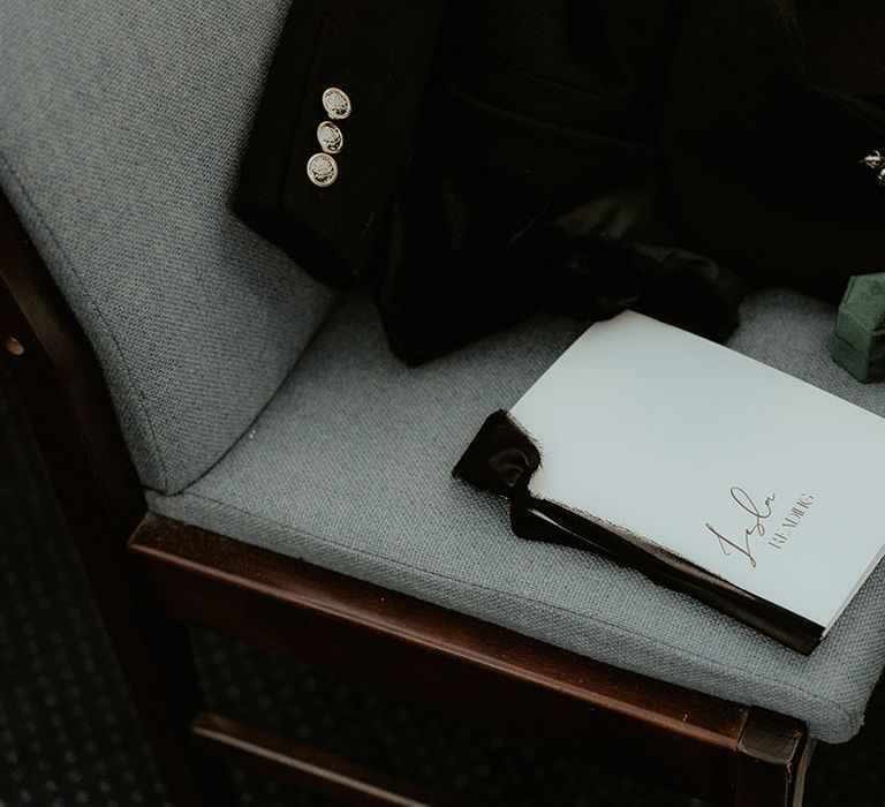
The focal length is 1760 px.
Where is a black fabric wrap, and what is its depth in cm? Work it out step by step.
Position in the image: (573, 528)
Edge pixels: (466, 452), (811, 649)
Size in the image = √((811 - 466)² + (649 - 452)²) = 397 px
True size ≈ 20.0 cm
Depth = focal length · true size / size in the image = 1760 · 20.0 / 397 = 88.7 cm
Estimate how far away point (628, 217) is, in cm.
99.7
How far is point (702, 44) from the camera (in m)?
0.97
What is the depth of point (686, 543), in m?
0.87
